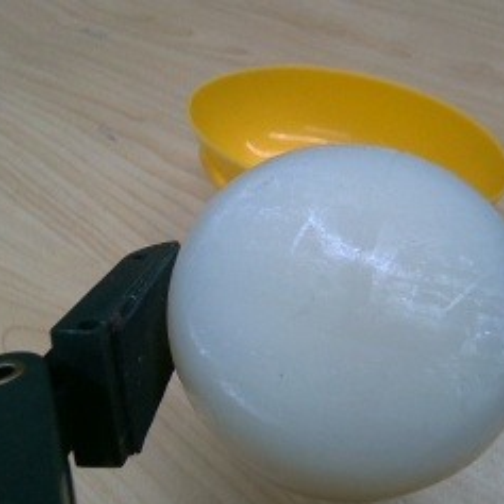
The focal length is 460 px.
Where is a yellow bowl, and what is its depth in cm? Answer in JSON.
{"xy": [264, 111], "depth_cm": 20.7}
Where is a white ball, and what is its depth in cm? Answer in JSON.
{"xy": [351, 292], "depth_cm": 7.4}
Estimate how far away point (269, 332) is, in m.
0.07
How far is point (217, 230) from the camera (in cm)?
8.2
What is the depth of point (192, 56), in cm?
31.5
